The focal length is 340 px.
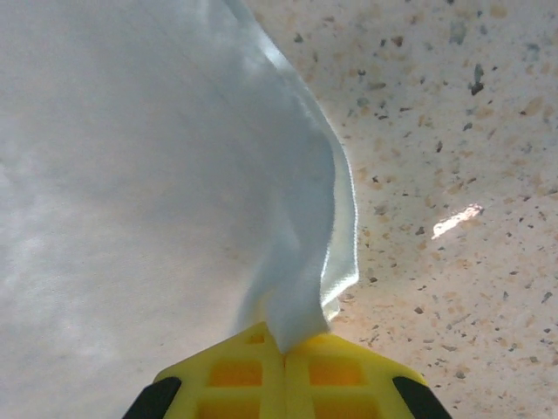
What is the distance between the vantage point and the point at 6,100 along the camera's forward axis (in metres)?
0.10

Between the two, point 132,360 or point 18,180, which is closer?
point 18,180

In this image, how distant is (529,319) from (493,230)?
31 mm

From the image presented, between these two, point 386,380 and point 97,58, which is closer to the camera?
point 386,380

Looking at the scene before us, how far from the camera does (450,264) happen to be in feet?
0.31

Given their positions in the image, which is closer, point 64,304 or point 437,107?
point 437,107

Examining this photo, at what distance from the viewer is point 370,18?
0.247ft

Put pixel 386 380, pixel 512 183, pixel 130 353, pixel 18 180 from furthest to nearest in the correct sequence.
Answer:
pixel 130 353 → pixel 18 180 → pixel 512 183 → pixel 386 380

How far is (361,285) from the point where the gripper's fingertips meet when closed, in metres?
0.03

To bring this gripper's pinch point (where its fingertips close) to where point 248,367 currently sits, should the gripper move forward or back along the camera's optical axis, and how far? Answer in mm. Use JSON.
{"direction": "back", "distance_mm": 22}

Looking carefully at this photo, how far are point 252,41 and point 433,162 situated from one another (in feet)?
0.17

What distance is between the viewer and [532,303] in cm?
9.3

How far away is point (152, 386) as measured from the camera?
0.201ft

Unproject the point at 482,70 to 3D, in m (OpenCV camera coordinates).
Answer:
(0.045, -0.032, 0.075)

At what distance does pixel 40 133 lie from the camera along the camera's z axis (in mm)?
100

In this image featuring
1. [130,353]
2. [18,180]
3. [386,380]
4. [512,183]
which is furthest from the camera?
[130,353]

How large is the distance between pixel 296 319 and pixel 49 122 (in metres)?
0.09

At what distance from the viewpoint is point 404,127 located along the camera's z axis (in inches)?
3.24

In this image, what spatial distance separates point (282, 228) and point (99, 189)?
57 mm

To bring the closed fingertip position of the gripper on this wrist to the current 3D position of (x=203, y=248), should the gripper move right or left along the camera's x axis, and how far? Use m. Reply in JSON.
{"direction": "left", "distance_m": 0.025}

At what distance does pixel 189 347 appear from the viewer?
0.399 ft

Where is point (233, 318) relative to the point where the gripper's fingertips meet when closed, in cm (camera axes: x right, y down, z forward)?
(-1.7, 0.0, 2.0)

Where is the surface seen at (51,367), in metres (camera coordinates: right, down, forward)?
(-0.095, 0.064, 0.139)

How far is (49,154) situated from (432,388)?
141 millimetres

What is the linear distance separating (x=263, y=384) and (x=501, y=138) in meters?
0.08

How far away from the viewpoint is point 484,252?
0.297 feet

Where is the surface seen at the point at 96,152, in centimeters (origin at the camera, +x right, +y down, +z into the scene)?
(-5.4, -1.8, 9.9)
